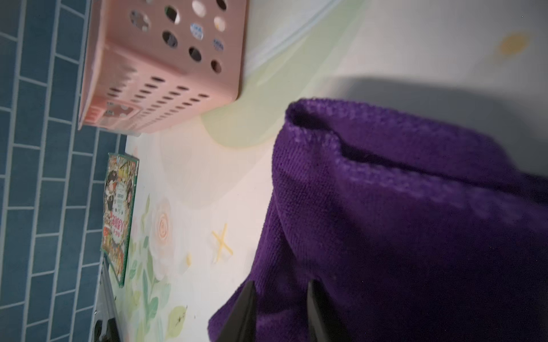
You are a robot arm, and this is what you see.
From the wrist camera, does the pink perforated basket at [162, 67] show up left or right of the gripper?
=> Left
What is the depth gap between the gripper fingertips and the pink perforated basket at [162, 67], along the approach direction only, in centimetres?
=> ~6.1 cm
